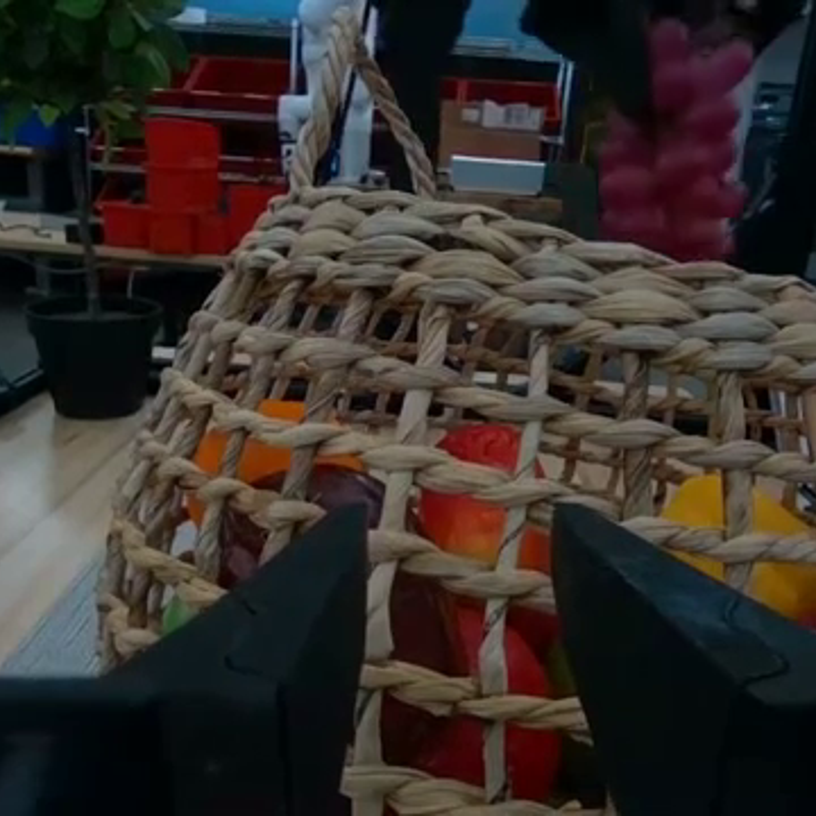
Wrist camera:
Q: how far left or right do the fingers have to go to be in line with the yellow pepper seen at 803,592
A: 9.2 cm to the right
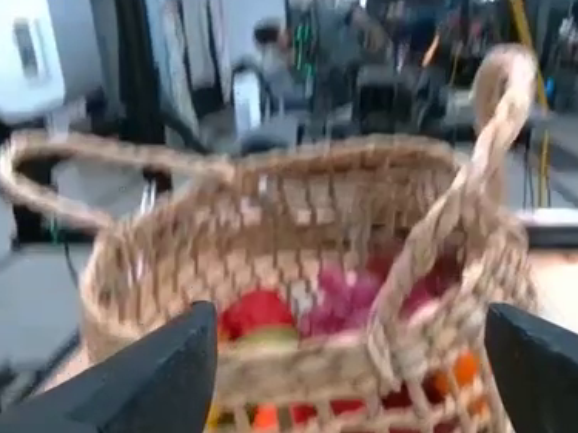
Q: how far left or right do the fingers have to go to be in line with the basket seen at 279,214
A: 4.4 cm to the left
